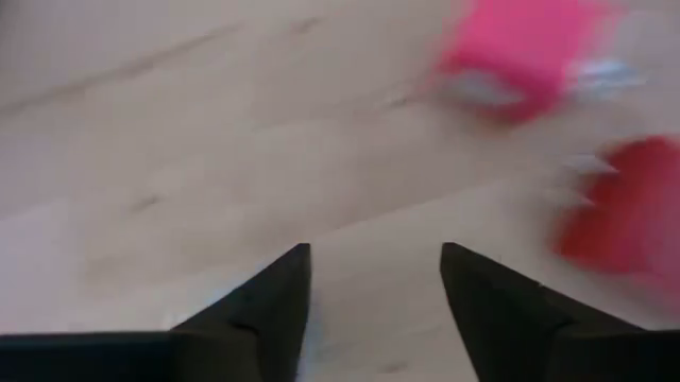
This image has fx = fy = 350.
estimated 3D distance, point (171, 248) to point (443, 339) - 11.6 cm
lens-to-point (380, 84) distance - 14.1 cm
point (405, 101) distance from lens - 14.0 cm
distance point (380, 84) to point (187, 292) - 11.7 cm
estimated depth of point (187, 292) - 14.2 cm
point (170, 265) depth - 14.3 cm
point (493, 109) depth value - 12.7 cm
